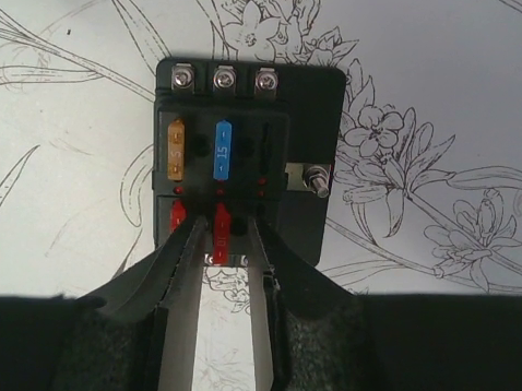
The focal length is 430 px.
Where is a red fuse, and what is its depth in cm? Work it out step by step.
Location: (222, 221)
Edges: (219, 265), (223, 205)
Size in pixels = sqrt((223 - 219)^2 + (265 - 205)^2) = 60 px
True size: about 2.2 cm
Depth = focal length * true size / size in pixels = 430 * 2.2 / 60 = 15.8 cm
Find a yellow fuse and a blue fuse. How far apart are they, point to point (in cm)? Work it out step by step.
Yellow fuse: pixel (176, 130), depth: about 14.1 cm
Blue fuse: pixel (224, 130), depth: about 14.2 cm
Offset in the image plane: about 1.6 cm
Depth offset = 14.2 - 14.1 = 0.1 cm
Straight-line distance = sqrt(offset in the image plane^2 + depth offset^2) = sqrt(1.6^2 + 0.1^2) = 1.6 cm
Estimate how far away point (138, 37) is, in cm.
15.6
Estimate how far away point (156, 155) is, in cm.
15.0
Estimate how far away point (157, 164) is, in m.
0.15
